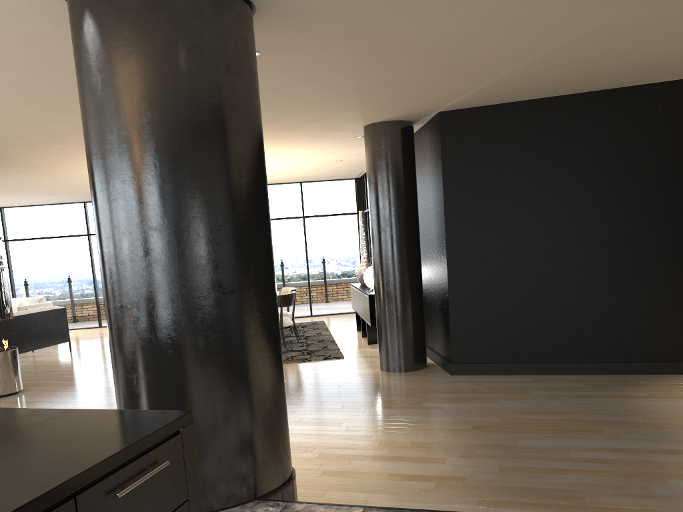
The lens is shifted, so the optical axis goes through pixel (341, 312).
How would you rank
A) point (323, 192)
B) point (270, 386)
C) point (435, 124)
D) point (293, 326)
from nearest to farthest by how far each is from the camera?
1. point (270, 386)
2. point (435, 124)
3. point (293, 326)
4. point (323, 192)

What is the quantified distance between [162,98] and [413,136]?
422 centimetres

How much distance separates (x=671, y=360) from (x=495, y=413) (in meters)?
2.08

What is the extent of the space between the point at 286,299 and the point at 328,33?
17.4ft

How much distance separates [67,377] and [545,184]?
6.27 meters

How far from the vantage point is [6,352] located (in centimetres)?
679

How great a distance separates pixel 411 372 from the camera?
21.5 feet

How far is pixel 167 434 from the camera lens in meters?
1.54

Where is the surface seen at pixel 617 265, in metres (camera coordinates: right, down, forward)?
(2.66, -0.45, 5.69)

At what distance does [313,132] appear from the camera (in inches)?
260

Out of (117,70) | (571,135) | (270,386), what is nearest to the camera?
(117,70)

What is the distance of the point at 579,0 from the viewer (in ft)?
10.7

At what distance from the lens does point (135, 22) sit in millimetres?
2618

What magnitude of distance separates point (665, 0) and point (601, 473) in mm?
2780

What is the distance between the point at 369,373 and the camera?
21.8ft

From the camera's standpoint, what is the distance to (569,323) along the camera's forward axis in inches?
232

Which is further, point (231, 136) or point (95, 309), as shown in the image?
point (95, 309)

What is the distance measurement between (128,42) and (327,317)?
941 centimetres

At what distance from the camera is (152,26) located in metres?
2.63

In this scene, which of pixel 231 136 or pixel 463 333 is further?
pixel 463 333

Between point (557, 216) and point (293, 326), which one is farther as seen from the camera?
point (293, 326)

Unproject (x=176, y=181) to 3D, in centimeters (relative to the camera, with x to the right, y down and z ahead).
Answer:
(-76, -61, 273)

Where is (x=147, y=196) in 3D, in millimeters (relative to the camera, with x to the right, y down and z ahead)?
(-890, -534, 2706)
